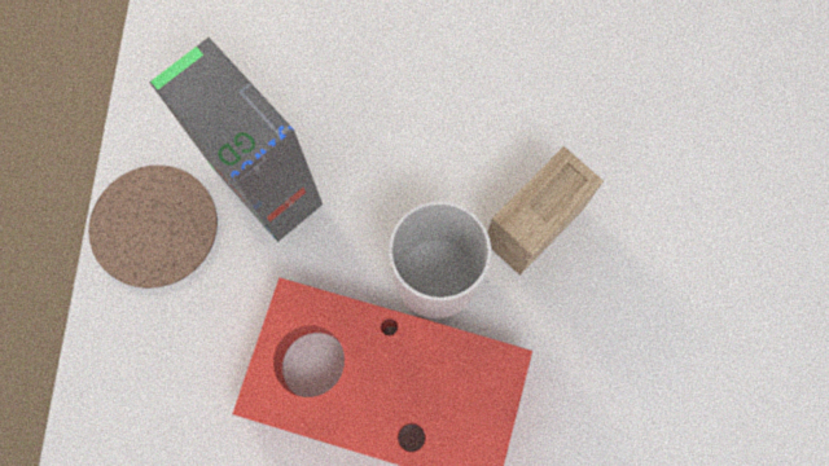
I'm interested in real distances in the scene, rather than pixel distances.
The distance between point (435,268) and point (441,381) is 3.5 in.
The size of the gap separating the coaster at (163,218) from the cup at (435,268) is 5.4 in.
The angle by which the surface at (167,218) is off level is 0 degrees.
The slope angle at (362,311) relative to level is 0 degrees.
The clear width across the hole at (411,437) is 0.7 in.
